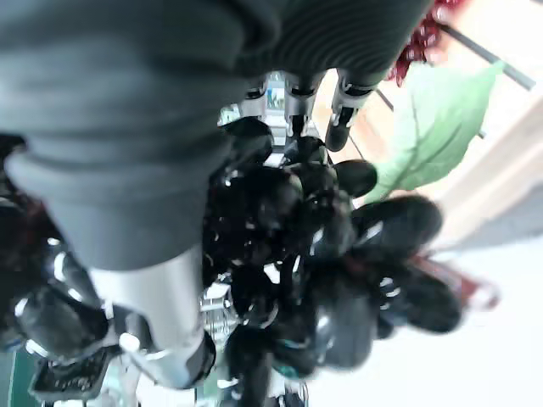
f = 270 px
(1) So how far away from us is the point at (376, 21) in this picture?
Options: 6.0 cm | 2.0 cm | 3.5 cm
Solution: 6.0 cm
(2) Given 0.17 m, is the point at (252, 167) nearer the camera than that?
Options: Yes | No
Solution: Yes
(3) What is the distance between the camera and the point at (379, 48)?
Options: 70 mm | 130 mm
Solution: 70 mm
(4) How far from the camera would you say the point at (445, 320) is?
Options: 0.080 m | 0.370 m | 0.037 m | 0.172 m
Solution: 0.080 m
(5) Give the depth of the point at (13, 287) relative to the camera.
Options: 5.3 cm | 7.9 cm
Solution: 7.9 cm
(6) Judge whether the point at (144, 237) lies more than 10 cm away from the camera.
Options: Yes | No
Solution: No
